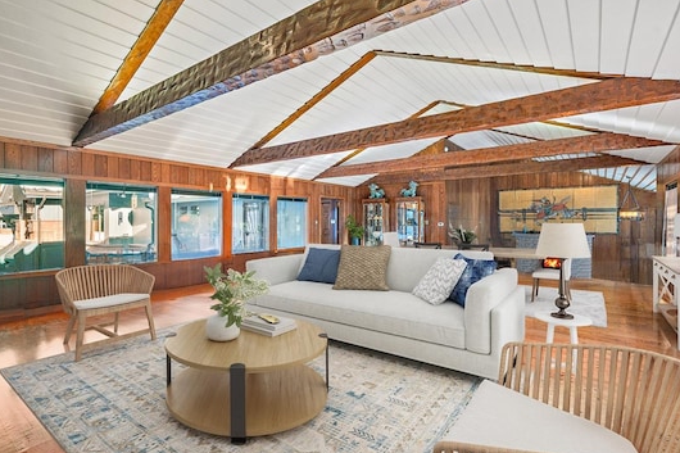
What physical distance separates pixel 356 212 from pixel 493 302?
820 centimetres

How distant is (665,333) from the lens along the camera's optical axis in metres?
3.78

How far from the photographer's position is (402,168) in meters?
7.85

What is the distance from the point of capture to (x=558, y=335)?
3.59 meters

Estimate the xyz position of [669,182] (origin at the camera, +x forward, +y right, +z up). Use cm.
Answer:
(561, 510, 68)

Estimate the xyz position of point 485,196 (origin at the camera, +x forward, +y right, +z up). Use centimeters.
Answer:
(897, 364, 75)

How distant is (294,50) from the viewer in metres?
2.32

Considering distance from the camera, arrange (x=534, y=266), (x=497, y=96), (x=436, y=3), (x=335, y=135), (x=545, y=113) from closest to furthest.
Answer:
(x=436, y=3) → (x=545, y=113) → (x=497, y=96) → (x=335, y=135) → (x=534, y=266)

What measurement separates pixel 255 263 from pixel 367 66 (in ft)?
9.70

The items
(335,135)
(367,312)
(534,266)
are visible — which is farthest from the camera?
(534,266)

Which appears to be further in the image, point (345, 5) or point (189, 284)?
point (189, 284)

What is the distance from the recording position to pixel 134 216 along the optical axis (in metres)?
5.74

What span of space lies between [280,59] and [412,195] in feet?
25.7

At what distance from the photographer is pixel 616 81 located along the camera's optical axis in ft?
10.2

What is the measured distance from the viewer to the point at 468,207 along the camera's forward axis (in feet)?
30.2

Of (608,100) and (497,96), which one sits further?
(497,96)

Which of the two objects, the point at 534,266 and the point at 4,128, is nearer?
the point at 4,128

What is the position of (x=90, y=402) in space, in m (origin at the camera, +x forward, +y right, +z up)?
(2.28, -1.61, -1.13)

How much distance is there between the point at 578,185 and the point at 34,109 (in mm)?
9605

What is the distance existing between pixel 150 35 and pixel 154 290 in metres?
4.07

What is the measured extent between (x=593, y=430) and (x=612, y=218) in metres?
8.03

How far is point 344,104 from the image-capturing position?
5635mm

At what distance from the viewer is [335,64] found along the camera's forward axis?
4.56 meters
